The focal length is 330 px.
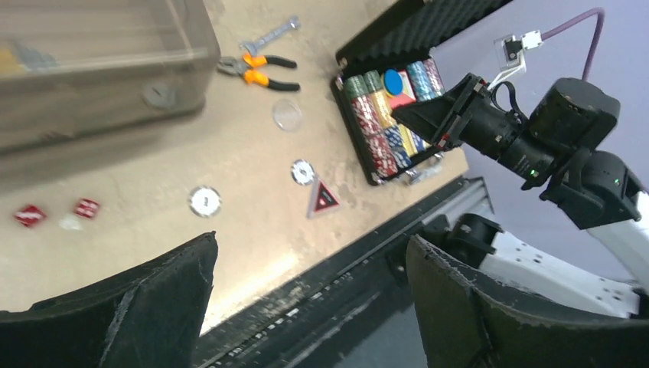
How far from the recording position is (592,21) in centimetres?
58.6

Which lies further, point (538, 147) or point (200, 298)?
point (538, 147)

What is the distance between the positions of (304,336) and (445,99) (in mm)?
386

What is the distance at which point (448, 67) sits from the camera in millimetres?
808

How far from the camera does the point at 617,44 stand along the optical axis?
571 millimetres

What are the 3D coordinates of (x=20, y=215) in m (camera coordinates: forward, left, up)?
(0.306, 0.291, -0.026)

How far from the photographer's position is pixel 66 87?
0.663ft

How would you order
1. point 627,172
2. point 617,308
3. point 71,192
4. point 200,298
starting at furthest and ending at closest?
point 617,308, point 627,172, point 71,192, point 200,298

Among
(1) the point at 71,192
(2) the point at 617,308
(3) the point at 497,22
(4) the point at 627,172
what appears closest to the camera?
(1) the point at 71,192

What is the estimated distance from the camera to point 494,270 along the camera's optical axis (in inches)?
20.56

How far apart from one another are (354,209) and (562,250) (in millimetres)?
526

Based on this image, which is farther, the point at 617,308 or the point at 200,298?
the point at 617,308

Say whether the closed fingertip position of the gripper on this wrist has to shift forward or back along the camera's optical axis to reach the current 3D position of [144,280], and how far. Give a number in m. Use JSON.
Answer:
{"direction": "back", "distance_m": 0.058}

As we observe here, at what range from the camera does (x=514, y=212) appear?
2.626 ft

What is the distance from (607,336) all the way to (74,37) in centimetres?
26.4

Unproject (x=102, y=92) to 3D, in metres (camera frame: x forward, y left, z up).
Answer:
(0.224, 0.156, 0.065)

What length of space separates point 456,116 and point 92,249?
1.472 feet

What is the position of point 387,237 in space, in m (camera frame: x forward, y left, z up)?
(0.615, -0.108, -0.094)

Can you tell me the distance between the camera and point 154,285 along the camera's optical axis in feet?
0.302

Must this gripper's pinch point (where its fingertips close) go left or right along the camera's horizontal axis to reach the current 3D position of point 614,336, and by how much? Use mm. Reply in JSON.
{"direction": "right", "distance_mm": 47}

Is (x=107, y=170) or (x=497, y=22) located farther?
(x=497, y=22)

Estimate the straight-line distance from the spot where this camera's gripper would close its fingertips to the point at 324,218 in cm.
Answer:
39.0

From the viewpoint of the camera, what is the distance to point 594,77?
60.7 centimetres

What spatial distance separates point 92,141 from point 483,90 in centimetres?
41.5

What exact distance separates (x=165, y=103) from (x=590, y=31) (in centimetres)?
72.1

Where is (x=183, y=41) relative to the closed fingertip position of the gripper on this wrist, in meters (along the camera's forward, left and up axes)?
(0.084, 0.096, 0.128)

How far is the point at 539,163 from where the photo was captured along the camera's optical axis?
14.77 inches
